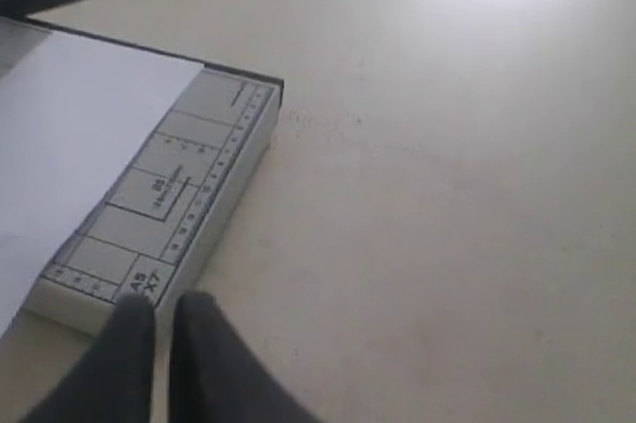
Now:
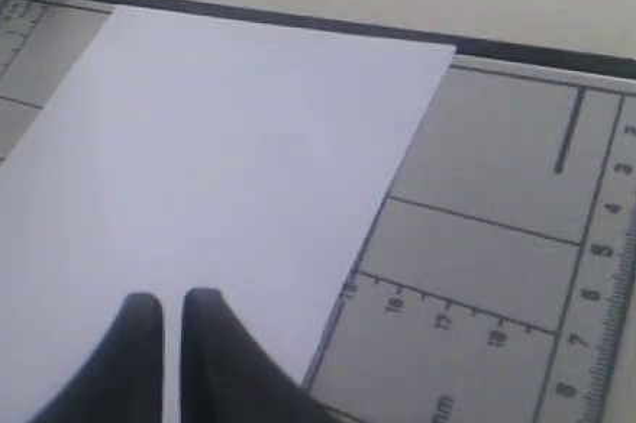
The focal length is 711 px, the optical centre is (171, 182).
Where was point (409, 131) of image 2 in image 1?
[181, 90]
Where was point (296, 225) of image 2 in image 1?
[132, 118]
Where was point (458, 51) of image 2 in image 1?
[204, 66]
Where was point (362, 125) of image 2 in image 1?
[163, 87]
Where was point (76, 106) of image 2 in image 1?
[32, 68]
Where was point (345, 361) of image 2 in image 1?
[146, 158]
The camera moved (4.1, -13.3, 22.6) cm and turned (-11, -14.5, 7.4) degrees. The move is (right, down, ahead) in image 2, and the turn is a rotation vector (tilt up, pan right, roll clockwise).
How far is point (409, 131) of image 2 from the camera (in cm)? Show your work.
Same point in image 1: (181, 90)
Lens distortion: small
Corrected for the turn = (181, 90) rotated by (11, 14.5, -7.4) degrees = (348, -73)
Shift in y = -73 - 131 = -204 px
Pixels from centre = -73 - 182 = -255 px
Depth = (focal length * move down - pixels from centre * move ahead) / shift = (711 * (-13.3) - (-255) * 22.6) / (-204) = (-9456.3 - (-5763)) / (-204) = -3693.3 / (-204) = 18.1 cm
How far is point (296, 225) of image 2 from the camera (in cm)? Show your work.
Same point in image 1: (132, 118)
Lens distortion: small
Corrected for the turn = (132, 118) rotated by (11, 14.5, -7.4) degrees = (298, -33)
Shift in y = -33 - 225 = -258 px
Pixels from centre = -33 - 182 = -215 px
Depth = (focal length * move down - pixels from centre * move ahead) / shift = (711 * (-13.3) - (-215) * 22.6) / (-258) = (-9456.3 - (-4859)) / (-258) = -4597.3 / (-258) = 17.8 cm
